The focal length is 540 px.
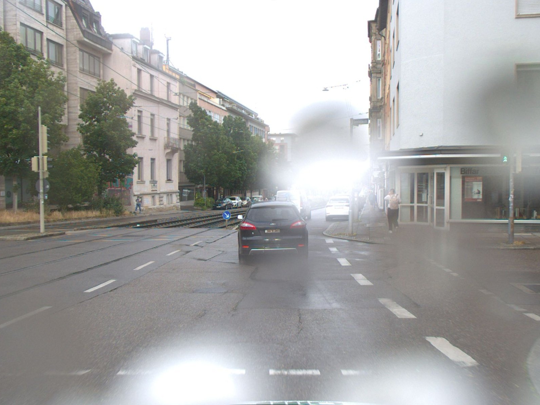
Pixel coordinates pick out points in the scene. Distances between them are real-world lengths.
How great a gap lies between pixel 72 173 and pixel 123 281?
93.9ft

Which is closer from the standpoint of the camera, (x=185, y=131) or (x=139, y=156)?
(x=139, y=156)

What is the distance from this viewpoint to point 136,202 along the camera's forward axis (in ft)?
169

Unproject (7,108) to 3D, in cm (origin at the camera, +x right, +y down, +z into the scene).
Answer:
(-1452, -498, 3018)

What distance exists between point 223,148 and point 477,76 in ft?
191

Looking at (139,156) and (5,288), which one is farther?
(139,156)

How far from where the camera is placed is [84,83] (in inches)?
1855

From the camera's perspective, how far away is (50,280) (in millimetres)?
10980

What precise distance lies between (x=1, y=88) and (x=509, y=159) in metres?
29.9

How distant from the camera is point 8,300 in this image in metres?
8.57

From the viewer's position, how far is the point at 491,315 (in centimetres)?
740

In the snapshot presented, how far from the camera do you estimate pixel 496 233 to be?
1935 cm

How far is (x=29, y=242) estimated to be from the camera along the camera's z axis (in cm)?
1864

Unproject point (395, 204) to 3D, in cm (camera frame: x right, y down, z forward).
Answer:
(468, 8, 2037)

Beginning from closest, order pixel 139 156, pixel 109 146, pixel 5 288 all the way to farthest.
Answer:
pixel 5 288 < pixel 109 146 < pixel 139 156

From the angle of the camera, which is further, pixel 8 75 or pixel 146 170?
pixel 146 170

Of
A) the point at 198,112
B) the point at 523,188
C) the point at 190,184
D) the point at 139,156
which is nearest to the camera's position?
the point at 523,188

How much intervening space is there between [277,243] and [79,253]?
6130 mm

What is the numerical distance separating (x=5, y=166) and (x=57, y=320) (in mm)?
28500

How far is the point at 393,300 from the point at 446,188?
40.2 ft

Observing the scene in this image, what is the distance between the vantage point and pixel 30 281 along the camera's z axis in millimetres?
10882

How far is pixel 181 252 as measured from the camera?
16.1 m

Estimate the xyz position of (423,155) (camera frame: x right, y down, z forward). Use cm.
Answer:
(542, -160, 1925)
